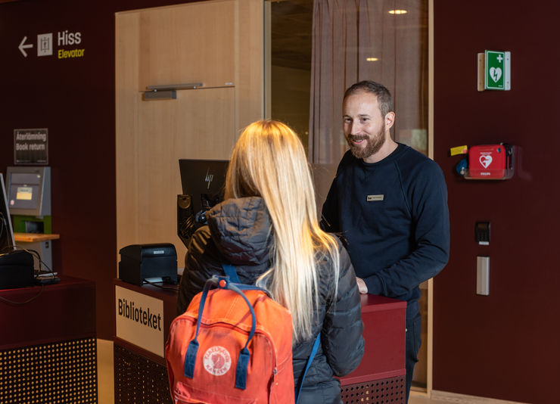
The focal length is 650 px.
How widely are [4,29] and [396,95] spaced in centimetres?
393

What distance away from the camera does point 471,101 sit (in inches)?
162

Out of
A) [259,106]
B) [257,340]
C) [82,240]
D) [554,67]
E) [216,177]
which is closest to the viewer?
[257,340]

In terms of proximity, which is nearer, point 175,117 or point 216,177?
point 216,177

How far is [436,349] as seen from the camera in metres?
4.28

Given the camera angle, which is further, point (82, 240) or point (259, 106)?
point (82, 240)

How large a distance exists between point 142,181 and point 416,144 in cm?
233

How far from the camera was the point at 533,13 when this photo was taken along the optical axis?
393cm

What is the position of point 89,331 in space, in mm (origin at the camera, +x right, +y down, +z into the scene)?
(-998, 681, 3402)

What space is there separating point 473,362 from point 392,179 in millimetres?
2027

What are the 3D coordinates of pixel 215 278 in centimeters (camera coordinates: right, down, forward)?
(-17, 20, 166)

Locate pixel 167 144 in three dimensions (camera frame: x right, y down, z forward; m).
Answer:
(-0.91, -0.47, 5.26)

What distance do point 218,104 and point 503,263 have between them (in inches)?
93.7

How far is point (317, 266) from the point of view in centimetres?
171

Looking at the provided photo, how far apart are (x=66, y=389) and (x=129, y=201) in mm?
2357

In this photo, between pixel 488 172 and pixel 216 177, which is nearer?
pixel 216 177

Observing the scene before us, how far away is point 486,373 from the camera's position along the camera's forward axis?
13.5 feet

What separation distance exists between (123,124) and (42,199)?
3.52 feet

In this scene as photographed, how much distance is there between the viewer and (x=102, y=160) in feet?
18.5

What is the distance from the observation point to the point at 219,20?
4957mm

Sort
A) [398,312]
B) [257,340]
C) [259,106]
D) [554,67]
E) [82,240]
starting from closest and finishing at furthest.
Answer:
[257,340]
[398,312]
[554,67]
[259,106]
[82,240]

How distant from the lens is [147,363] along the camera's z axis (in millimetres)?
2752

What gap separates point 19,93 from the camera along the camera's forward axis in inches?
239
